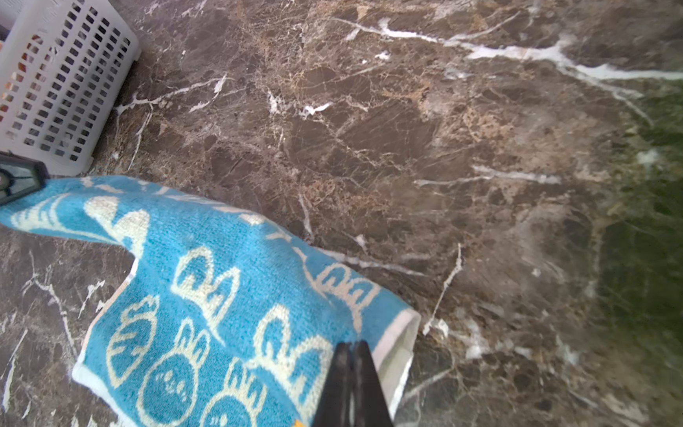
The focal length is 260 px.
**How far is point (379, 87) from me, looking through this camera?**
0.210 metres

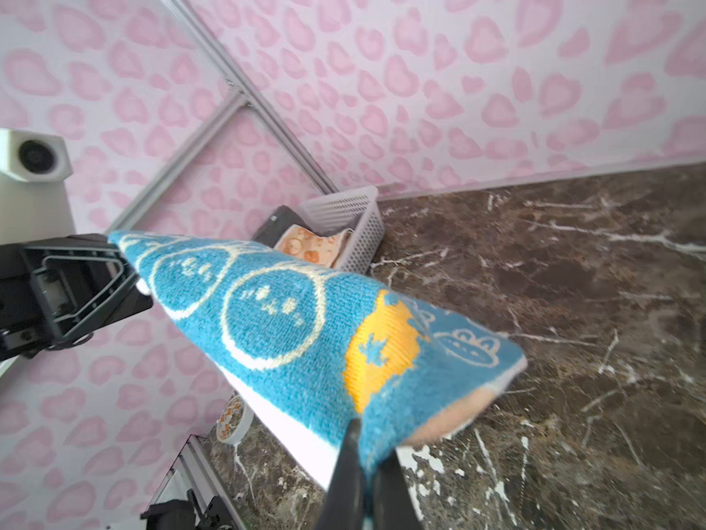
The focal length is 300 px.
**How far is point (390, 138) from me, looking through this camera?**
0.677 metres

